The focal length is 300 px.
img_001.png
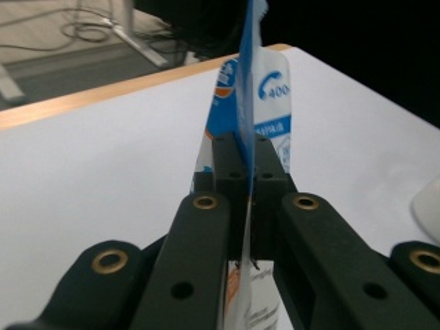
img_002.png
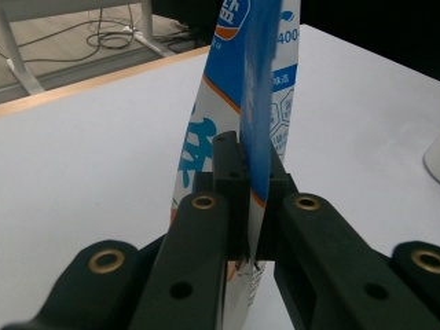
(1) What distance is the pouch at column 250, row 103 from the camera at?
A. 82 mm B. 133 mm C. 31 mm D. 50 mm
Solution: A
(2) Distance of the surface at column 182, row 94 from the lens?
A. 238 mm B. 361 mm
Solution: B
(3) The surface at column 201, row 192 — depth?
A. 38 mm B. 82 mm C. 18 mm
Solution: B
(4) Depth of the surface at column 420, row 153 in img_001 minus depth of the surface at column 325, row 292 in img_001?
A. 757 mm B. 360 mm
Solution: B
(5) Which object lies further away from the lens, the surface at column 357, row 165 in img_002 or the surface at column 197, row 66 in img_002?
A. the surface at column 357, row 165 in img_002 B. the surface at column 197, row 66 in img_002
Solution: B
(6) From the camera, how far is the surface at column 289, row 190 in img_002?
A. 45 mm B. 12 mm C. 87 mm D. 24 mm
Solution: C
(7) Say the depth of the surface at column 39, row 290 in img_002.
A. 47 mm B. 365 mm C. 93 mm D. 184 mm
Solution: D
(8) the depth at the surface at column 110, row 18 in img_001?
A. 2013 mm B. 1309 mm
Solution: A
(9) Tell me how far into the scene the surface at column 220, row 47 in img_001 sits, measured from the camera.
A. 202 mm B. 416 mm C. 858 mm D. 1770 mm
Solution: D
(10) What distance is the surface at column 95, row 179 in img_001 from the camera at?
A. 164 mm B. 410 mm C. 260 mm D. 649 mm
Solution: C
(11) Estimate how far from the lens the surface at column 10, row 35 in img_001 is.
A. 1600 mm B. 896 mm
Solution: A
